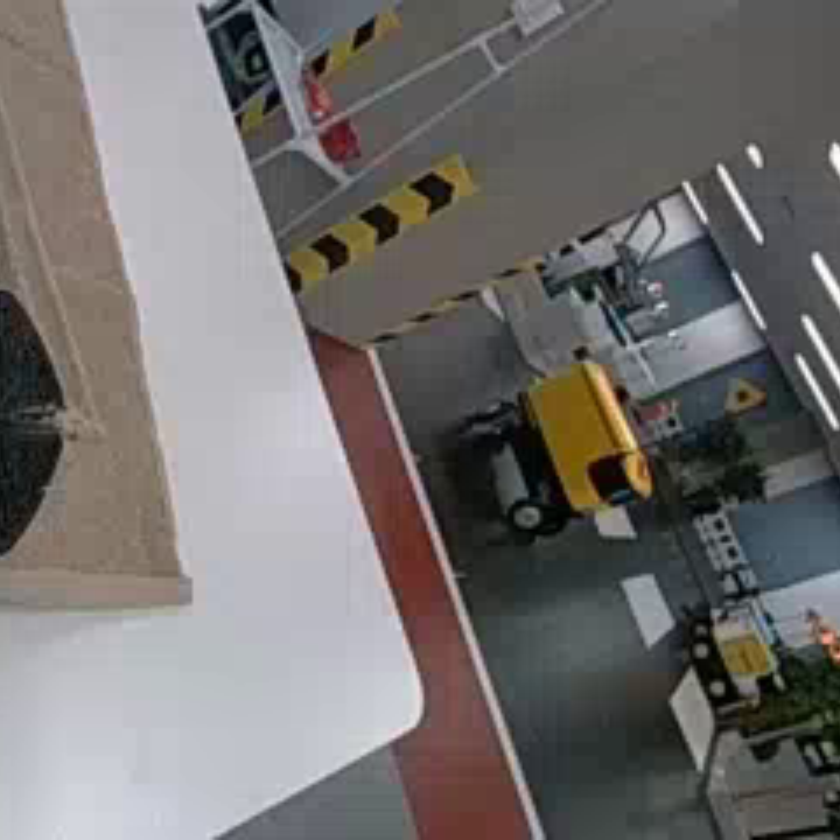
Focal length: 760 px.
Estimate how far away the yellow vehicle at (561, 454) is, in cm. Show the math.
Actual span ≈ 71.9 cm
Edges: (530, 389), (589, 512)
Span in pixels = √((589 - 530)² + (512 - 389)²) = 136 px
Distance from the camera = focal length · actual span / span in pixels = 760 · 71.9 / 136 = 401.8 cm
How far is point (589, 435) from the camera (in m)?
3.896
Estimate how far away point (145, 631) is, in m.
0.397
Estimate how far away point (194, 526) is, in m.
0.464
